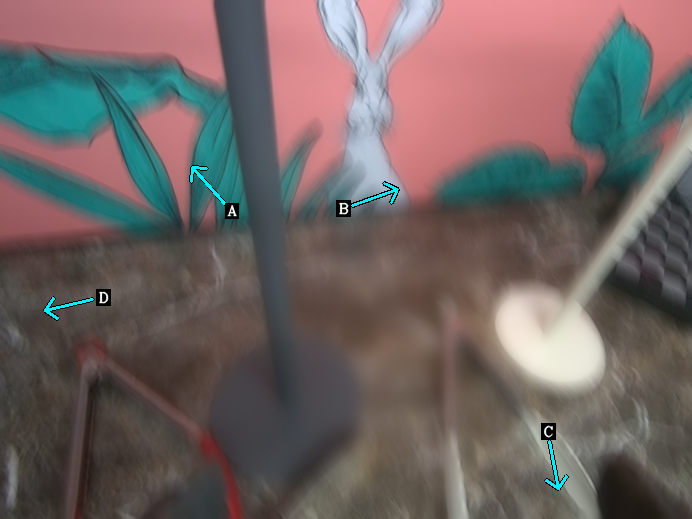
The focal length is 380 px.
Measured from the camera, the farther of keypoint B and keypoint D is keypoint B.
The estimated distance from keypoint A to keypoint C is 0.532 m.
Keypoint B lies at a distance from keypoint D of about 0.453 m.
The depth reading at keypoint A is 0.520 m.
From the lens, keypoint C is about 0.334 m away.
